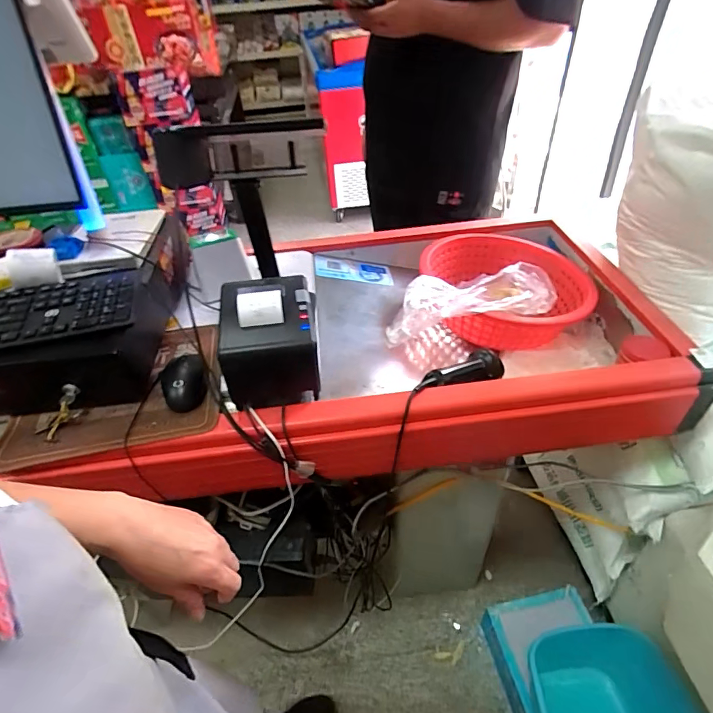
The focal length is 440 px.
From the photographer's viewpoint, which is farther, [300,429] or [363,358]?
[363,358]

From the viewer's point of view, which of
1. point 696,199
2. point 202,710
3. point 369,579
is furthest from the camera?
point 369,579

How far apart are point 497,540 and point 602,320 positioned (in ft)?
2.588

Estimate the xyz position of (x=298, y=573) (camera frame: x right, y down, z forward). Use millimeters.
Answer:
(-107, 399, 816)

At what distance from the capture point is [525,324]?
757 mm

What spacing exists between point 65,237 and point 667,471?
1.151 metres

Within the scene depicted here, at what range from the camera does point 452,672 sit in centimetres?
109.3

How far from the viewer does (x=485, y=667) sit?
3.592 feet

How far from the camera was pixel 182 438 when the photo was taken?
608 millimetres

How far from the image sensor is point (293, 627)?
1.129 metres

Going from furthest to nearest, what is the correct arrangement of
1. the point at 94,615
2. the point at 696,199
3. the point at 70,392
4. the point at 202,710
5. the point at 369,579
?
the point at 369,579 → the point at 696,199 → the point at 70,392 → the point at 202,710 → the point at 94,615

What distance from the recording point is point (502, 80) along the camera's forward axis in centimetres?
116.6

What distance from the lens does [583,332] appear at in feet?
2.834

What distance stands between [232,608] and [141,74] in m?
2.505

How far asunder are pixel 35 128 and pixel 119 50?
2160 millimetres

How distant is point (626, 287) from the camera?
87.1 cm

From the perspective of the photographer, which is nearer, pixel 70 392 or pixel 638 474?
pixel 70 392

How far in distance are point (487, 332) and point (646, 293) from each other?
309mm

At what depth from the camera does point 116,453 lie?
1.978 ft

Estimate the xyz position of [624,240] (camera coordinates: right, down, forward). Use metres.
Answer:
(0.498, -0.215, 0.823)

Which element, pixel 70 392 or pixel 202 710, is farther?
pixel 70 392

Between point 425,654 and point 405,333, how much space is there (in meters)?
0.897

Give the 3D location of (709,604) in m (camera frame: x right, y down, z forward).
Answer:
(0.469, 0.329, 0.588)
